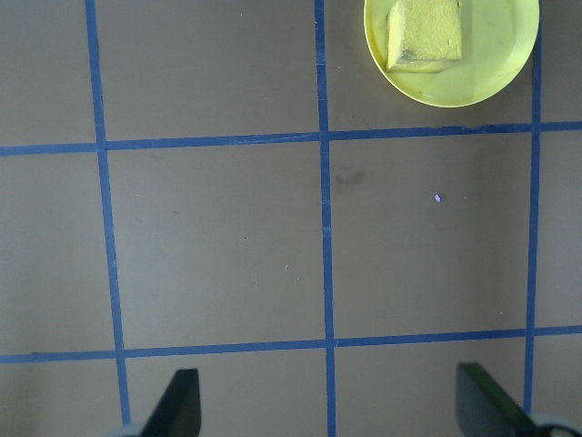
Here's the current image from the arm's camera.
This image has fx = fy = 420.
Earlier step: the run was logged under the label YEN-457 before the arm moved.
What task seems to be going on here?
The robot seems to be doing a pick-and-place task, either picking up a block from a plate or having just placed it there.

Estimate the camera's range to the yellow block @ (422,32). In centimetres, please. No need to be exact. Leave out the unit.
39

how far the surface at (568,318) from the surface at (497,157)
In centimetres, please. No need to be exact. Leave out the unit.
21

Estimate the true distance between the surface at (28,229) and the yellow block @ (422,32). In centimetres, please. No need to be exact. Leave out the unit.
46

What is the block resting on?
The block is resting on a plate.

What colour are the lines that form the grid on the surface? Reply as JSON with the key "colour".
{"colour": "blue"}

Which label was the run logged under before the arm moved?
The run was logged under the label YEN-457.

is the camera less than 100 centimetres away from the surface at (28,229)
yes

